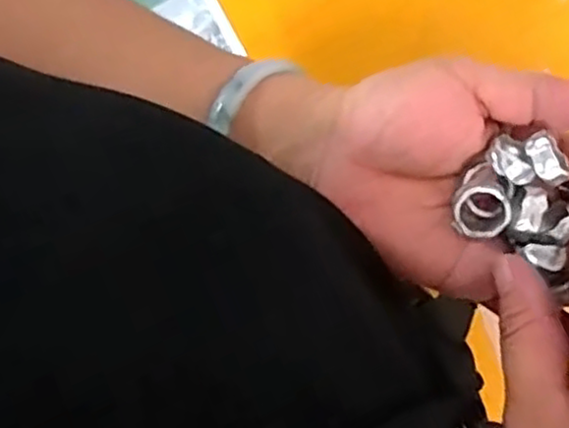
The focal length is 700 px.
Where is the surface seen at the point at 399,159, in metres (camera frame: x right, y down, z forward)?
(0.042, -0.020, 0.247)

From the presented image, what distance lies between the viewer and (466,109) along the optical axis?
0.790 ft

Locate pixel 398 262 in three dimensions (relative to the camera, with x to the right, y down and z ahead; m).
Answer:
(0.042, 0.017, 0.255)

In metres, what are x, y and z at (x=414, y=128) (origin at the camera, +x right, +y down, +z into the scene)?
(0.047, -0.031, 0.242)

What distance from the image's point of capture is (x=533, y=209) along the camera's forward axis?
0.237 m

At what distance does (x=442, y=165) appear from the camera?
24.9 centimetres

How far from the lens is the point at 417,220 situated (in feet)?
0.819

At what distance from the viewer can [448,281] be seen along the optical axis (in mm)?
251

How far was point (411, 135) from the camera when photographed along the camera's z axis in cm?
24.3

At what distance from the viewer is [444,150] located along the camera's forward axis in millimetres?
244

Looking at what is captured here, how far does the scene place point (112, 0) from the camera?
301mm

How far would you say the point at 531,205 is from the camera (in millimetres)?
237
